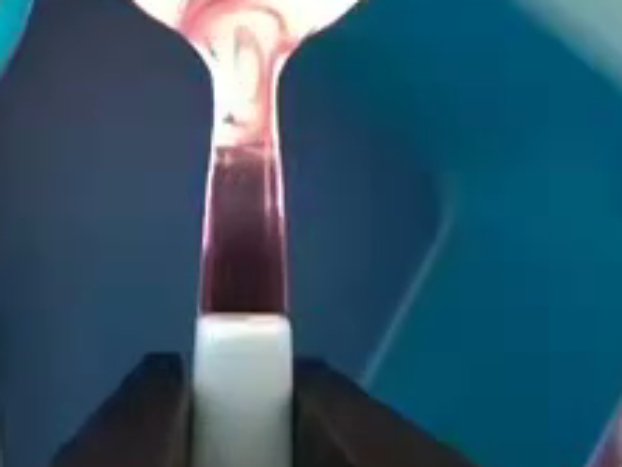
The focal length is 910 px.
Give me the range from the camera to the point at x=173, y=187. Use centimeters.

20.2 centimeters from the camera.

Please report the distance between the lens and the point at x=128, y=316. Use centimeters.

Maybe 20.1 centimeters.

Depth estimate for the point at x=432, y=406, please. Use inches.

Estimated at 8.2 inches.

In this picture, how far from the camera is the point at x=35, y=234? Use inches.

7.5 inches or so.

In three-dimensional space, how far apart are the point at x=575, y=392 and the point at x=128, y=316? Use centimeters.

I get 9.2 centimeters.

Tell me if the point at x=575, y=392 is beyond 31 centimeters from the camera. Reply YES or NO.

NO

